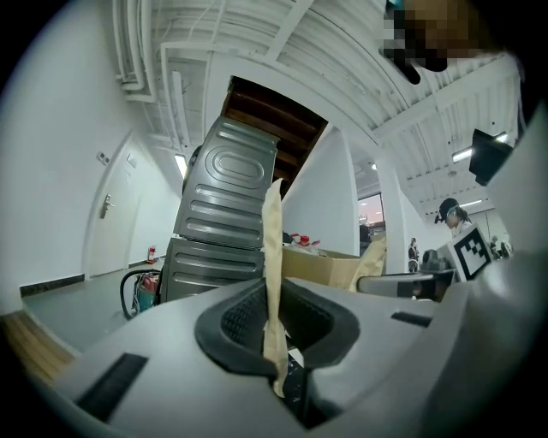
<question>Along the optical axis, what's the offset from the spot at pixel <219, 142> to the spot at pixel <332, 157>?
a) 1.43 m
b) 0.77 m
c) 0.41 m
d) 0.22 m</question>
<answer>b</answer>
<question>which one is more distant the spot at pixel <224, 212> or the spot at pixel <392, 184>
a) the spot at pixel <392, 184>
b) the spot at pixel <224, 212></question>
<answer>a</answer>
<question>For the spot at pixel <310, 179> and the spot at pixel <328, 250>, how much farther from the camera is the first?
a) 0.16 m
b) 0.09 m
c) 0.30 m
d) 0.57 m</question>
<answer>d</answer>
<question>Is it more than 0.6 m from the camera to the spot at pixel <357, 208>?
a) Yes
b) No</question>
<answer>a</answer>
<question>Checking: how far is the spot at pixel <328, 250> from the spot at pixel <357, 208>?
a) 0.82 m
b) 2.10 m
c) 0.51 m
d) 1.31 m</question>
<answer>c</answer>
